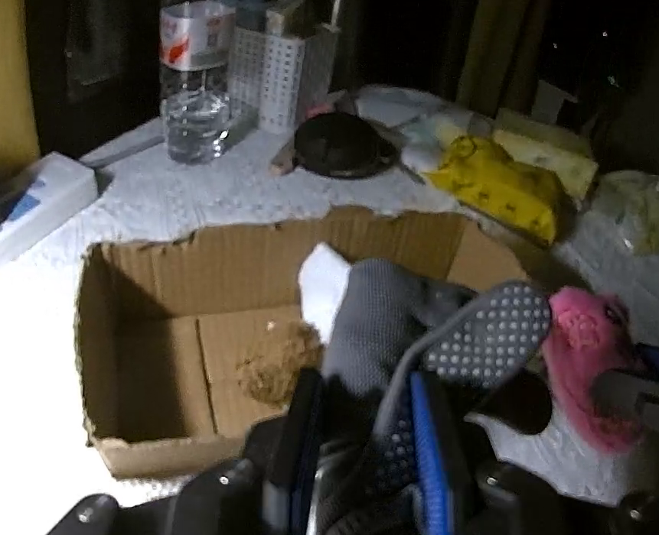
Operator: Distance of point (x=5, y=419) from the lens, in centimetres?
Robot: Approximately 22.5cm.
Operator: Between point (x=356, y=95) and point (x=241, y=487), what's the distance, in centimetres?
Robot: I get 56.3cm.
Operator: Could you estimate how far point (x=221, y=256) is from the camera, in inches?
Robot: Roughly 11.2in from the viewpoint.
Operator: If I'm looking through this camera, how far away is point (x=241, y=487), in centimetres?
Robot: 7.8cm from the camera.
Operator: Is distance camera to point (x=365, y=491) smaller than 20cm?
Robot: yep
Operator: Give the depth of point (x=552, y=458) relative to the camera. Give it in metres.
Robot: Depth: 0.265m.
